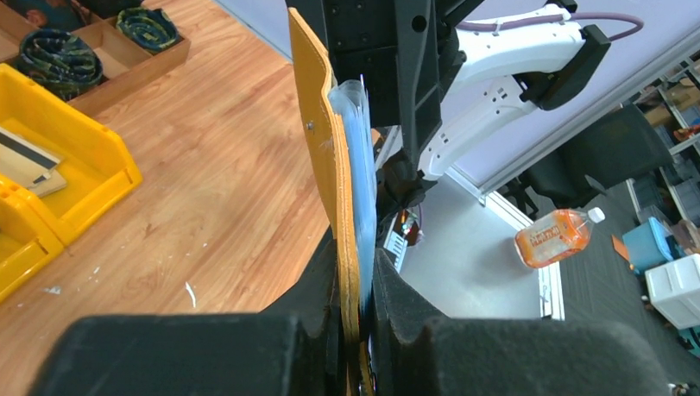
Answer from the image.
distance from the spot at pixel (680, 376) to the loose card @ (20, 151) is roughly 160.4 inches
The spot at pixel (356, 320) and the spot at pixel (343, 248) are 0.7 inches apart.
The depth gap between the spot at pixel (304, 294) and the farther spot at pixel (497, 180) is 33.4 inches.
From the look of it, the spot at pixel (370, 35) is 8.6 inches from the camera.
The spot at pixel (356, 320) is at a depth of 3.6 inches.
